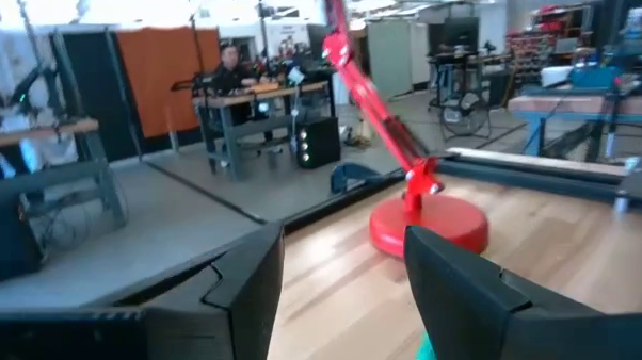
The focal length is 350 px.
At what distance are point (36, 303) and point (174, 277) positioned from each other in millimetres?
1982

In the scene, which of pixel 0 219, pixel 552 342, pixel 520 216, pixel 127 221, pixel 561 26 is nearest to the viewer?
pixel 552 342

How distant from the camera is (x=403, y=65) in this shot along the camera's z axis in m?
5.080

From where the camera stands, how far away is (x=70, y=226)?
8.750ft

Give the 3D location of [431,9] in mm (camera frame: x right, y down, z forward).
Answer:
(1521, -2362, 4752)

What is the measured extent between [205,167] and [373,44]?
291.8 cm

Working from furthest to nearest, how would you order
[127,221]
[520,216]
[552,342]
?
[127,221]
[520,216]
[552,342]

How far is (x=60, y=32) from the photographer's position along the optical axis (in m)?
3.296

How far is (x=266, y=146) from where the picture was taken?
4.008m

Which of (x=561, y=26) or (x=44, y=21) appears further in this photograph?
(x=561, y=26)

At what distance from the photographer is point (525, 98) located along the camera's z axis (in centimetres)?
150.5

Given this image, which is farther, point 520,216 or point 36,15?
point 36,15

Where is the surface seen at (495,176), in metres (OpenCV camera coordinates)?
(0.308, -0.007, 0.609)

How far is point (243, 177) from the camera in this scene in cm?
354.5

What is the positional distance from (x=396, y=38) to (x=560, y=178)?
4948 mm

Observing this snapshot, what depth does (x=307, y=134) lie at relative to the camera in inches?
140.66

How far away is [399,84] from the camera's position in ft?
16.782

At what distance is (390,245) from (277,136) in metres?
3.787

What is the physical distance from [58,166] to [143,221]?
0.675 meters

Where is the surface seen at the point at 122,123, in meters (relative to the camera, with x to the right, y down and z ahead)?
(-2.142, -0.615, 3.691)

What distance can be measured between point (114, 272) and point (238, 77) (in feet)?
7.314

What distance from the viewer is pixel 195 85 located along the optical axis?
11.708ft

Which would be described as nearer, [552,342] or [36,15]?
[552,342]
